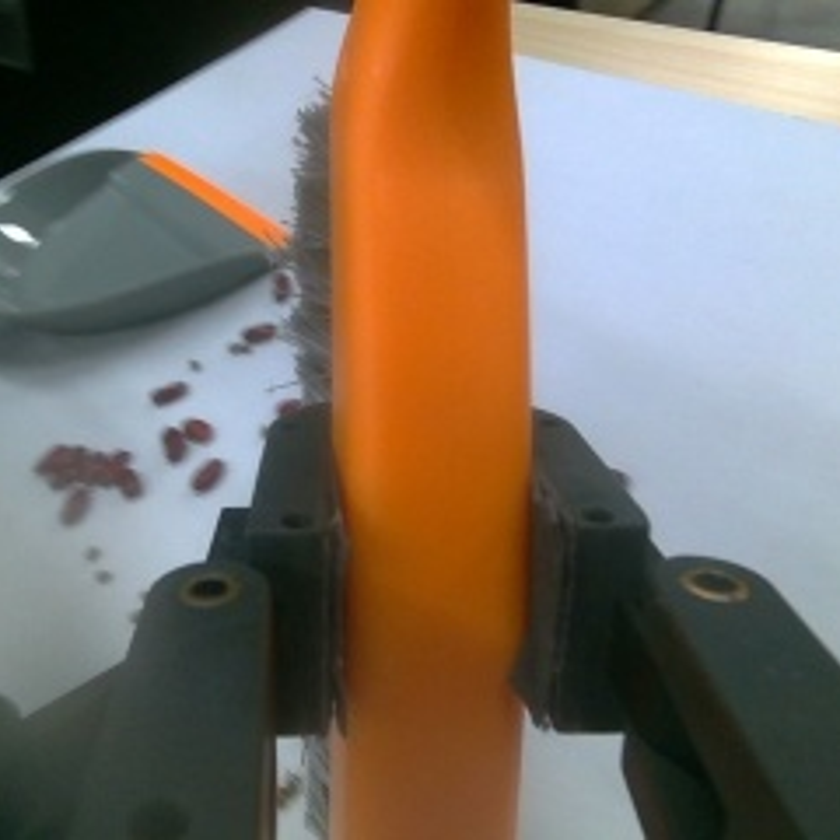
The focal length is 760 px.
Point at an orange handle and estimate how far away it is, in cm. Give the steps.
Pixel: (432, 393)
Edges: (334, 419), (530, 419)
Apparent span = 530 - 334 = 196 px
Actual span ≈ 2.1 cm
Depth = focal length × actual span / apparent span = 760 × 2.1 / 196 = 8.1 cm
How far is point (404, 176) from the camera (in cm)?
7.3
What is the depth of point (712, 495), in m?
0.228
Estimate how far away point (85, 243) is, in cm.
43.0
